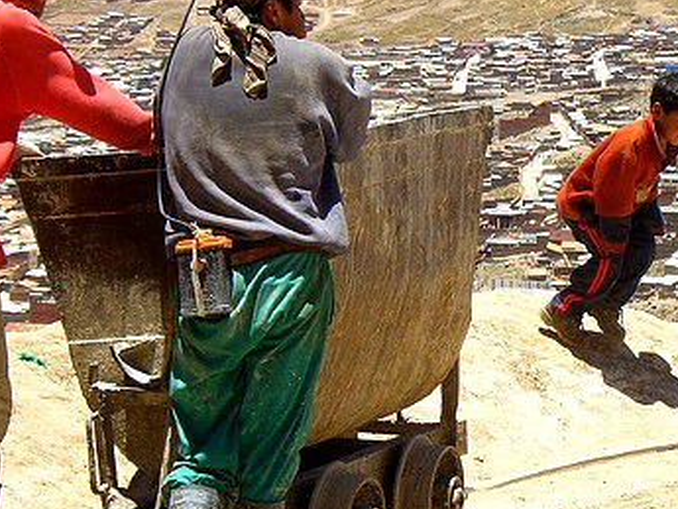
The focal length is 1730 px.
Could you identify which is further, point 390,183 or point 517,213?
point 517,213

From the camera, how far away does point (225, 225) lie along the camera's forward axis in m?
4.19

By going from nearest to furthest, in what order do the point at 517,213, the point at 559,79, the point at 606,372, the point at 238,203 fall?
the point at 238,203 → the point at 606,372 → the point at 517,213 → the point at 559,79

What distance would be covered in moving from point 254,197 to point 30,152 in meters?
0.95

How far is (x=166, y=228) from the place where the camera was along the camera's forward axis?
14.3ft

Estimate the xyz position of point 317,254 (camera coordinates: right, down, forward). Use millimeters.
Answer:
(-54, 0, 4303)

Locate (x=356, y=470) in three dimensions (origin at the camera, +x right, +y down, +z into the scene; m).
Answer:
(0.05, 0.62, 5.00)

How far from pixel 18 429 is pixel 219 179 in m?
2.52

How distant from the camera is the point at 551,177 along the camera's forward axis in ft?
152

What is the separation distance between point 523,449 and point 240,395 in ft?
11.6

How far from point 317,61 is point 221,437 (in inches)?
37.8

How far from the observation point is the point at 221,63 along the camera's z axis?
4.24 m

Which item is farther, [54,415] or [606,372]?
[606,372]

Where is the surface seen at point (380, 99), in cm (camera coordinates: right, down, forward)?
(129, -485, 5380)

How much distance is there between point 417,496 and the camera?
5.29 meters

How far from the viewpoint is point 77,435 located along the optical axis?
6605 millimetres

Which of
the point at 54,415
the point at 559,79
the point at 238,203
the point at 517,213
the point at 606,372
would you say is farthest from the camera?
the point at 559,79

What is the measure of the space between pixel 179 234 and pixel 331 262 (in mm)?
644

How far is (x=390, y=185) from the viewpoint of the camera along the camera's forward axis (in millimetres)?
5091

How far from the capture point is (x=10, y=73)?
4422 mm

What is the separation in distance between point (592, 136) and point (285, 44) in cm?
4799

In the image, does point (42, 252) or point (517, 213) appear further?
point (517, 213)

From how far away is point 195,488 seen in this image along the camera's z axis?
4.22 metres
